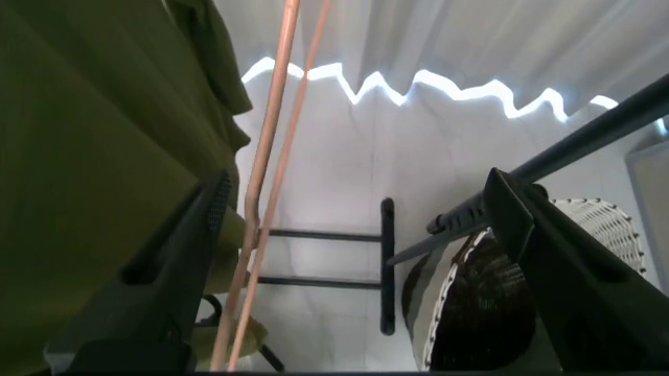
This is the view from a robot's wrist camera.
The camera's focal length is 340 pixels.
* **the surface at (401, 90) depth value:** 122.4 centimetres
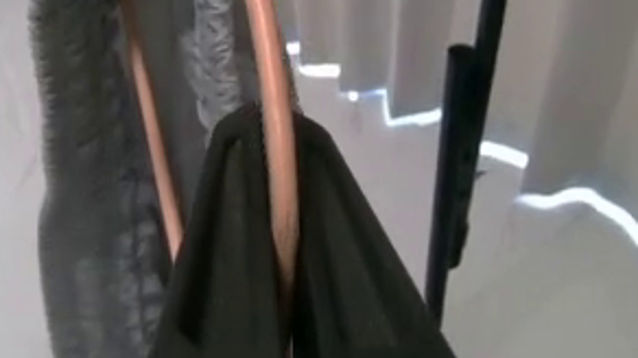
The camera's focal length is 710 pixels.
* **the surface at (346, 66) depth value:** 180.8 centimetres
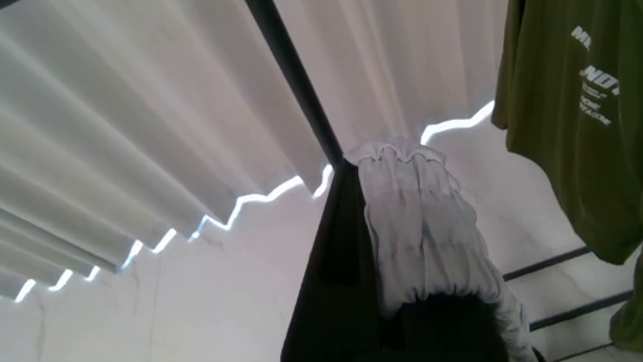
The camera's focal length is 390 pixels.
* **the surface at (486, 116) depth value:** 138.9 centimetres
